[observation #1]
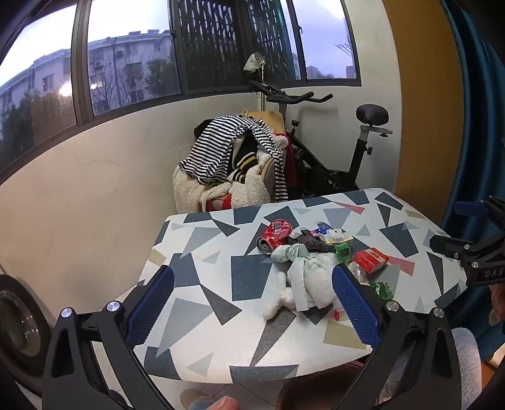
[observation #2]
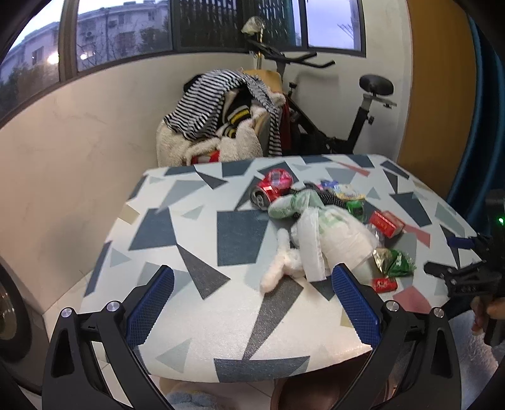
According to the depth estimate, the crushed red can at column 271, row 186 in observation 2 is 39.5 cm from the camera.
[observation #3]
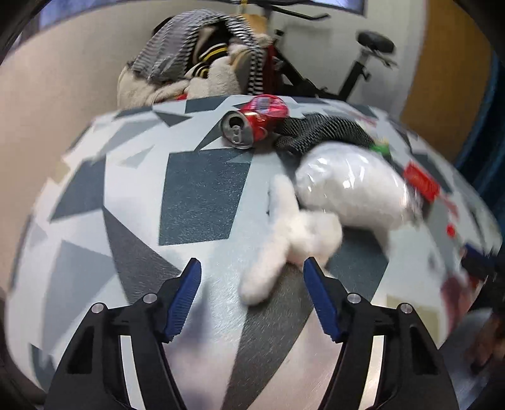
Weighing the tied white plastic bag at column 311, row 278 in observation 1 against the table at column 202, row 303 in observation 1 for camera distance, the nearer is the tied white plastic bag.
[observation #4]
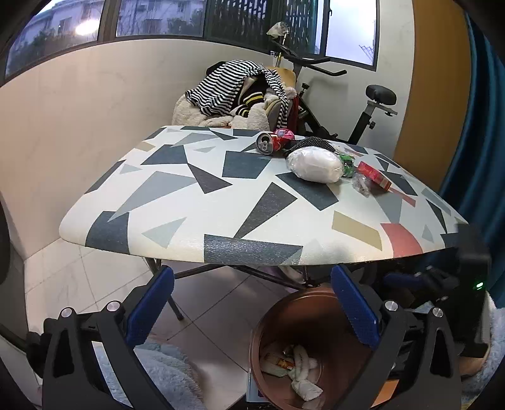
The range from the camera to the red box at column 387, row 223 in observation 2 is 28.8 cm.
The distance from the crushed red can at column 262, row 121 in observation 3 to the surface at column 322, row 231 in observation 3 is 15.5 cm.
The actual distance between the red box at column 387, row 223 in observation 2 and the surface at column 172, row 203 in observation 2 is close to 47.0 cm.
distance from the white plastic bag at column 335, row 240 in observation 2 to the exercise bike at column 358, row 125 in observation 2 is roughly 98.9 cm
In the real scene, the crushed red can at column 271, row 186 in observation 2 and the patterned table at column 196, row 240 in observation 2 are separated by 18.5 cm, point to point.
